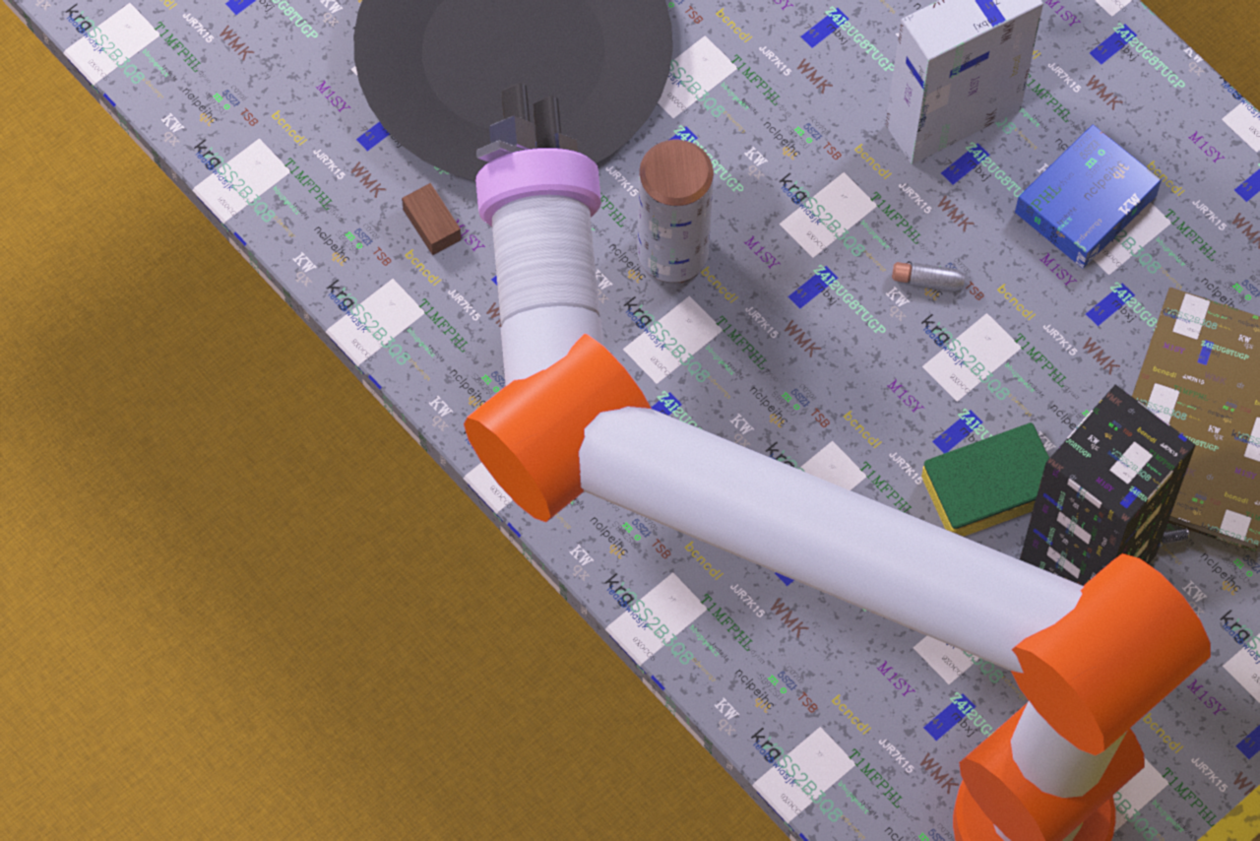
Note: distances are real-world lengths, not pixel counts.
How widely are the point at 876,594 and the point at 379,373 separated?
586 mm

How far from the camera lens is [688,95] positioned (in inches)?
116.30

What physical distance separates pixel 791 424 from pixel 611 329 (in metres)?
0.152

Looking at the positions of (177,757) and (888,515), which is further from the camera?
(177,757)

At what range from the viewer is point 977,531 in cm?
281.0

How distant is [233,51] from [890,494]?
24.00 inches

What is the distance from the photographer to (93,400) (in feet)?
11.645

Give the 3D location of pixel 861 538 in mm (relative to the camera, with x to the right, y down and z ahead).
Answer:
(143, 72, 2399)

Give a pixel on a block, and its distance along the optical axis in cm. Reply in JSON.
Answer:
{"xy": [431, 219], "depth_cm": 288.8}

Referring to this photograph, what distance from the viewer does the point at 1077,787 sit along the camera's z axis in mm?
2542

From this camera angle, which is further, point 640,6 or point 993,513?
point 640,6

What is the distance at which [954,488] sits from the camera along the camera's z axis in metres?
2.796

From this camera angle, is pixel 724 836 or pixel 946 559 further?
pixel 724 836

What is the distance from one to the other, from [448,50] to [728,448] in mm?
632

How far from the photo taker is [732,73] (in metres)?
2.962

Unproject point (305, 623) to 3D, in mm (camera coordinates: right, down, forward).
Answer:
(-288, 181, 3464)

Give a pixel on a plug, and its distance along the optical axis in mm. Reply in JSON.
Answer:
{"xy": [928, 276], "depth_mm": 2876}

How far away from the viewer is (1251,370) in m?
2.851

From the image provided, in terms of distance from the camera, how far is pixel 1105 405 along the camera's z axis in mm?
2632
